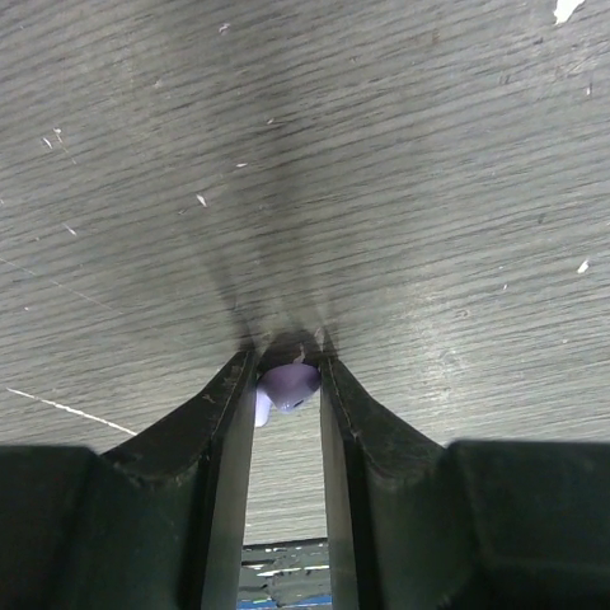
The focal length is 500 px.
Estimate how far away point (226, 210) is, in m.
0.12
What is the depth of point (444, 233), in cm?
11.9
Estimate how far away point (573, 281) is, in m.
0.13
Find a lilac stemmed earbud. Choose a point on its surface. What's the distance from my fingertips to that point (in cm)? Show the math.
Where the fingertips would meet: at (285, 363), depth ≈ 14.9 cm
Lilac stemmed earbud: at (285, 386), depth ≈ 14.8 cm
Forward = object depth - fingertip depth = 14.8 - 14.9 = -0.1 cm
Right of the fingertips ≈ 0.0 cm
Down from the fingertips ≈ 0.7 cm
Total distance = sqrt(forward^2 + right^2 + down^2) = sqrt((-0.1)^2 + 0.0^2 + 0.7^2) = 0.7 cm
